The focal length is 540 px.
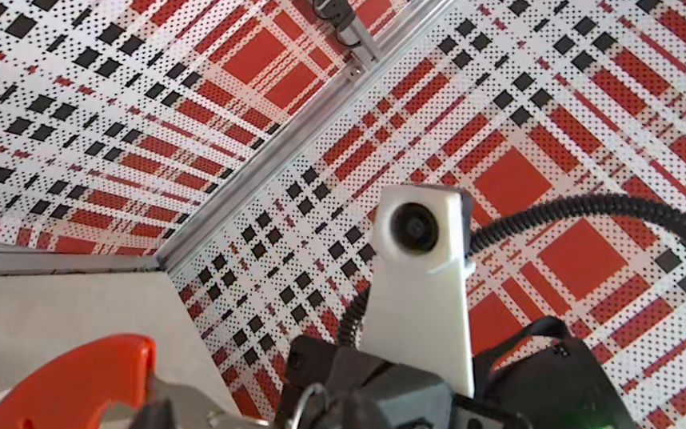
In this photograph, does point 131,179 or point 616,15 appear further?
point 616,15

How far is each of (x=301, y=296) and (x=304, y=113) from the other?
0.262m

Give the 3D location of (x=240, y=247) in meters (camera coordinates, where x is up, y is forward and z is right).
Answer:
(-0.047, 0.884, -0.171)

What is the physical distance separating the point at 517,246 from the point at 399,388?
0.591 m

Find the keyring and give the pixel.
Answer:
[293, 426]

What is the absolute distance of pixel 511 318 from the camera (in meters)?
0.765

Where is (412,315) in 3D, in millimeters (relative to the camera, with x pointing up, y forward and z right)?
(-40, 257, 28)

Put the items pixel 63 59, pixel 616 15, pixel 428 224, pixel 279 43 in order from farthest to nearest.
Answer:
pixel 616 15 → pixel 279 43 → pixel 63 59 → pixel 428 224

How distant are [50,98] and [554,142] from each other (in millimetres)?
625

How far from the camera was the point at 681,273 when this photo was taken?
716 millimetres

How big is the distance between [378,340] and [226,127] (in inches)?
21.16

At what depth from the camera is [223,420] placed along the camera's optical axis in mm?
164

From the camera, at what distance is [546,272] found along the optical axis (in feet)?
2.478

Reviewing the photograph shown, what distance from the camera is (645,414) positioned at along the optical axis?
720mm

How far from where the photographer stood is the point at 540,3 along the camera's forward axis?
77.3cm

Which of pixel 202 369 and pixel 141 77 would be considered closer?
pixel 141 77

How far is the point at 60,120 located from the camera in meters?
0.530

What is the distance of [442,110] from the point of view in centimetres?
80.3
